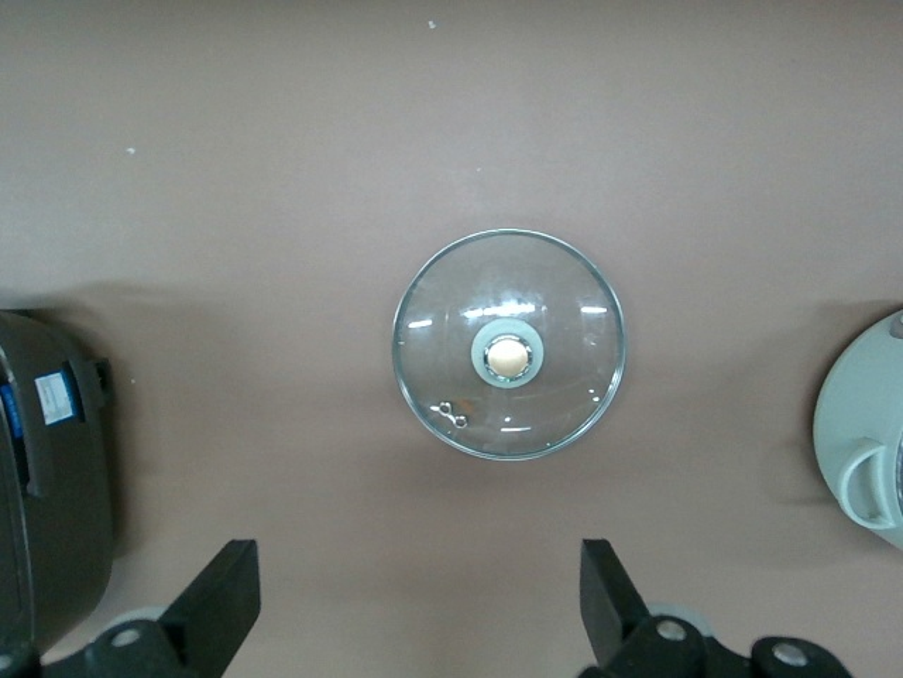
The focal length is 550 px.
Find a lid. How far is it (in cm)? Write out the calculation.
Position in the image: (510, 352)
Opposite edges: (394, 343), (624, 343)
Apparent span = 624 - 394 = 230 px
Physical span ≈ 23.6 cm
Distance = focal length * physical span / apparent span = 550 * 23.6 / 230 = 56.4 cm
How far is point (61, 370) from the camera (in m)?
0.518
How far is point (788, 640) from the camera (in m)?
0.101
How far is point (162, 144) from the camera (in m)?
0.561
